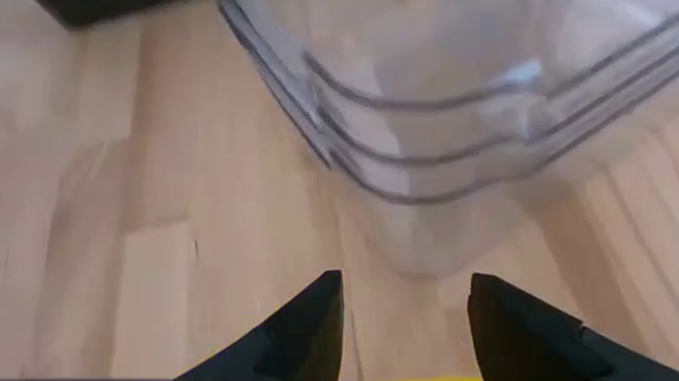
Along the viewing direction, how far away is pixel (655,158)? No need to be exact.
258 mm.
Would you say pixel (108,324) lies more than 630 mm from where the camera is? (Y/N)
N.
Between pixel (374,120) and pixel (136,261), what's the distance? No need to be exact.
175 mm.
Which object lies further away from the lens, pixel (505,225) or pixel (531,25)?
Pixel (531,25).
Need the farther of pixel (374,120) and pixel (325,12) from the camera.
Pixel (325,12).
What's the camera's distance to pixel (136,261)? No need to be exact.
275 mm.
